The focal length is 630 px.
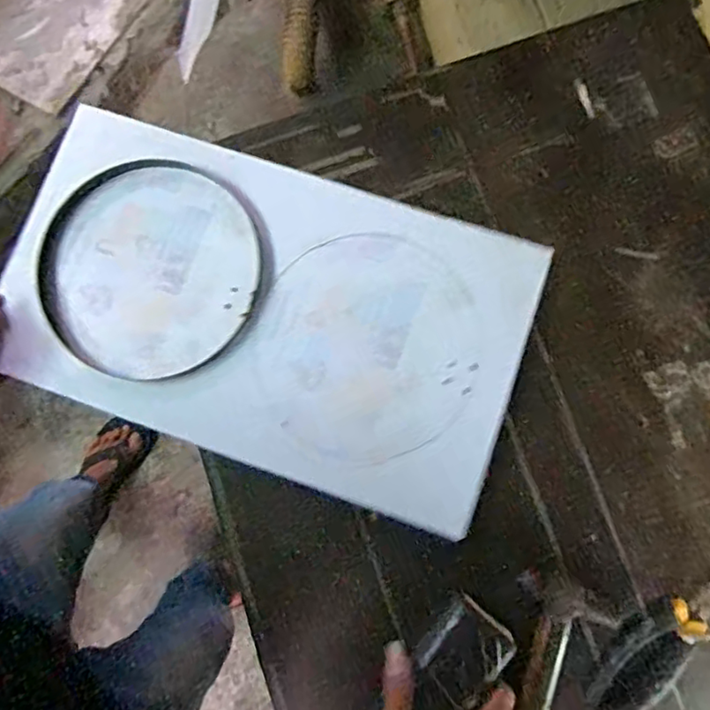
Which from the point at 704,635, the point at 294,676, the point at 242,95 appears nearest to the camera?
the point at 704,635

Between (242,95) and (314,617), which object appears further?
(242,95)

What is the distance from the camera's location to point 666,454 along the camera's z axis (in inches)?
21.49

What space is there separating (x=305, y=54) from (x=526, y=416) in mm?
731

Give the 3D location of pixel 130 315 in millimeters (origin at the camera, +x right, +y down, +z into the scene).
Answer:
(-202, -36, 564)

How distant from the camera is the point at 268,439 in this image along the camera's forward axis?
54.2cm

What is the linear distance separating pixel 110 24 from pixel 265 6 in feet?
1.616

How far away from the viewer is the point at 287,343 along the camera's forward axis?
55.2 cm

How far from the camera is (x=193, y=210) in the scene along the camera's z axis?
581mm

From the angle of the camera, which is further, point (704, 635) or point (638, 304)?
point (638, 304)

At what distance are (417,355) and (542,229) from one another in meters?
0.179

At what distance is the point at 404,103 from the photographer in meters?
0.597

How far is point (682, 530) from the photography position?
528 mm

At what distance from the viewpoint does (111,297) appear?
0.568 metres

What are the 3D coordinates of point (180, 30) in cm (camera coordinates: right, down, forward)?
(-40.3, -74.8, 143.4)

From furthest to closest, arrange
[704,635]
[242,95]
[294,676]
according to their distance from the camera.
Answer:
[242,95] → [294,676] → [704,635]

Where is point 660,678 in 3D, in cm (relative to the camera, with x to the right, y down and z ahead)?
(24.2, 25.6, 49.9)

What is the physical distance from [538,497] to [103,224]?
472 mm

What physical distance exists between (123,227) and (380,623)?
0.431 metres

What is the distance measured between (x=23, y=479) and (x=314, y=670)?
1014 millimetres

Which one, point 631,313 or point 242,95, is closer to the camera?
point 631,313

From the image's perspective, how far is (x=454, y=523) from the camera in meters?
0.515

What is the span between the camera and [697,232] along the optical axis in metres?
0.563
